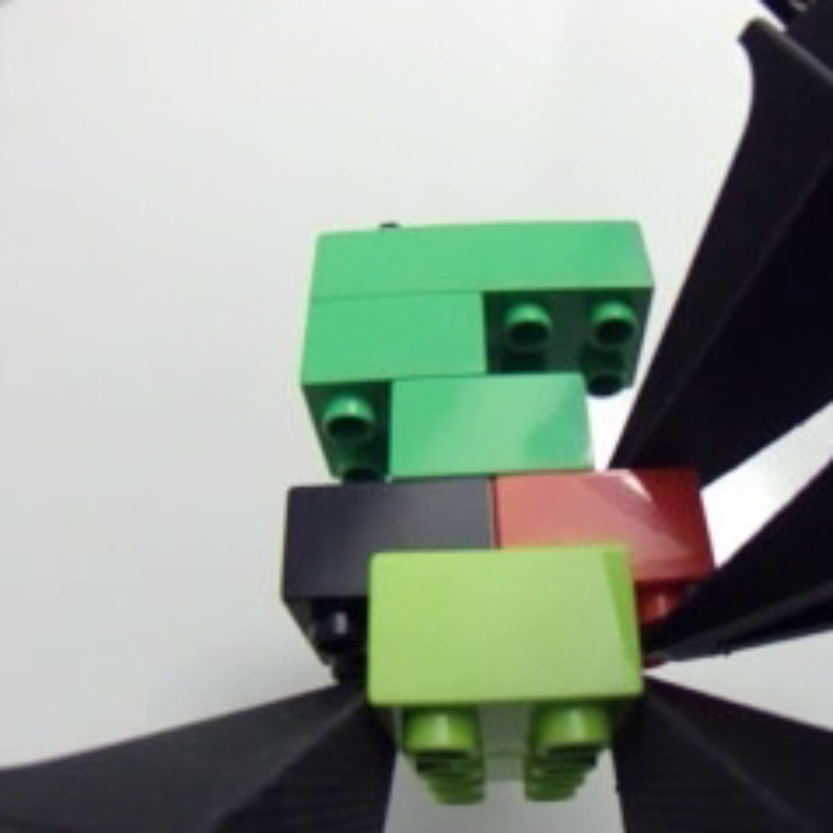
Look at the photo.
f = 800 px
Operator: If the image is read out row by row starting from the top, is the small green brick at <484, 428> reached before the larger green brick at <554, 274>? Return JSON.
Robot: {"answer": "no"}
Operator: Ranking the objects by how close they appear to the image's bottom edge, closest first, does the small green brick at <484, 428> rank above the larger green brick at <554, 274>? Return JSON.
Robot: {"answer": "yes"}
